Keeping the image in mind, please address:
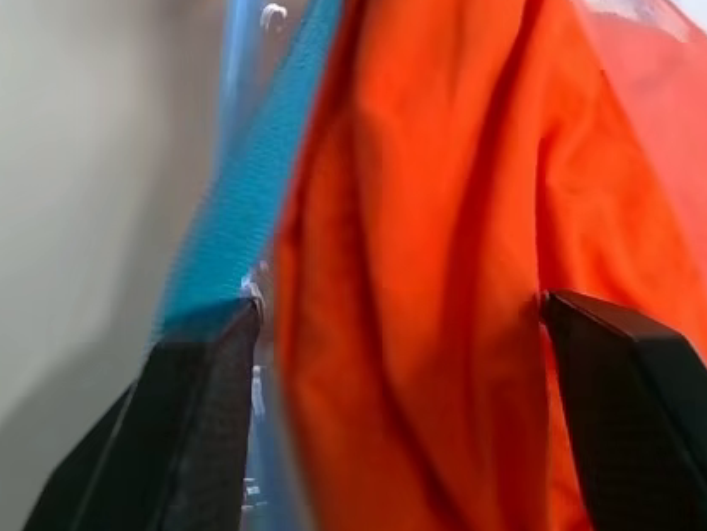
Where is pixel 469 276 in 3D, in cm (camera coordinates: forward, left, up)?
(10.1, -1.8, -0.2)

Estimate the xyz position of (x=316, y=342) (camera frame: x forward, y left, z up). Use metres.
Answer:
(0.099, 0.005, -0.011)

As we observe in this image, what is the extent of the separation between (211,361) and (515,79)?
0.071 metres

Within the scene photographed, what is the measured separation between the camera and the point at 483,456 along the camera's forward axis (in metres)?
0.094

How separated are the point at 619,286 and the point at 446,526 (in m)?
0.047

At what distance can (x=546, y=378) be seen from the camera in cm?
9.6

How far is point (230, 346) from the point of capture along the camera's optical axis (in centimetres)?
8.0

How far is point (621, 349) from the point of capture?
0.245 ft

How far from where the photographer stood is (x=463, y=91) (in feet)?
0.356

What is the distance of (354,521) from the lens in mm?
93

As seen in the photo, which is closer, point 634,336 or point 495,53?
point 634,336

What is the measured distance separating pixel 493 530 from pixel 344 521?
21 mm

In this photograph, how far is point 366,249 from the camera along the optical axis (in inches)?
3.98

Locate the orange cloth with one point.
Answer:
(449, 242)

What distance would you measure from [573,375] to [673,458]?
0.022 m

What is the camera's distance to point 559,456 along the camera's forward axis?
9.1 cm
